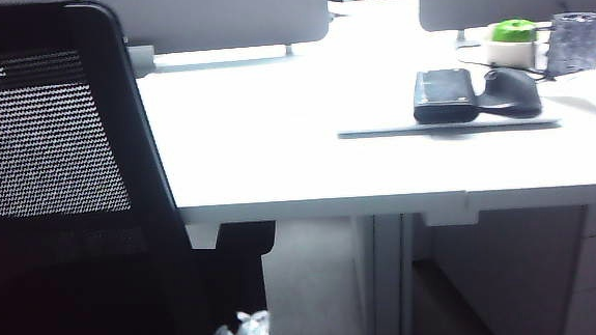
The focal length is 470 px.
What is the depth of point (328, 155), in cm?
60.4
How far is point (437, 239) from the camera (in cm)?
152.2
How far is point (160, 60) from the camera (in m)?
1.190
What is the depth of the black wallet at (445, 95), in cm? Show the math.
Physical span: about 7.7 cm
Opposite edges: (415, 97), (474, 94)
Span in pixels = sqrt((474 - 415)^2 + (97 - 94)^2) = 59 px
Distance from the camera = focal length * physical span / span in pixels = 470 * 7.7 / 59 = 61.3 cm
